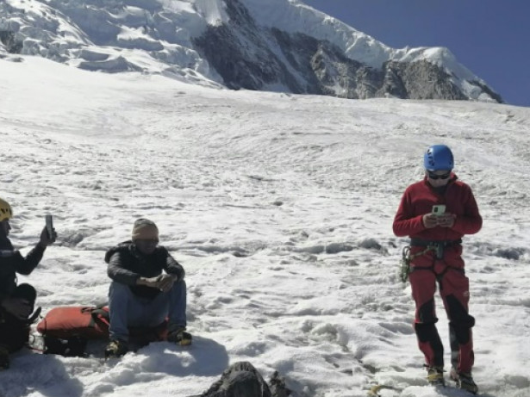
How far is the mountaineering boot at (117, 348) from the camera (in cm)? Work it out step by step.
Edges: (105, 349), (129, 349)
Physical span ≈ 22.8 cm
Span in the image = 129 − 105 = 24 px
Focal length ≈ 580 px
Distance = focal length × physical span ÷ span in the image = 580 × 22.8 ÷ 24 = 551.0 cm
